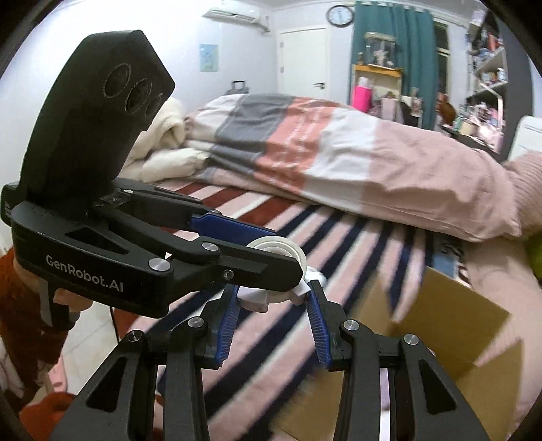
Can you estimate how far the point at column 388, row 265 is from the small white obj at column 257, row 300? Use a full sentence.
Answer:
The small white obj at column 257, row 300 and the point at column 388, row 265 sit about 15.2 inches from each other.
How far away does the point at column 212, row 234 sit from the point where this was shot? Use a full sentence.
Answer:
Measured from the camera, the point at column 212, row 234 is 5.2 inches away.
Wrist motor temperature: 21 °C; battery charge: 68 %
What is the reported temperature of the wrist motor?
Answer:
The reported wrist motor temperature is 21 °C.
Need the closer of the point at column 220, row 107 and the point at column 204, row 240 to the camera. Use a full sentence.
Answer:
Of the two, the point at column 220, row 107 and the point at column 204, row 240, the one nearest the camera is the point at column 204, row 240.
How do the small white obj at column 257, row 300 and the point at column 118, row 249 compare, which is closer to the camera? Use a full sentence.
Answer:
Of the small white obj at column 257, row 300 and the point at column 118, row 249, the lower depth value goes to the point at column 118, row 249.
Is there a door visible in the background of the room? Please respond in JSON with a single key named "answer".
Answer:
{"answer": "yes"}
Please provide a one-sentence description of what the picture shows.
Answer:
A black robotic gripper holds a white object above a bed with striped bedding, with an open cardboard box nearby and a furnished room in the background.
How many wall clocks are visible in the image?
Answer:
There is one wall clock visible.
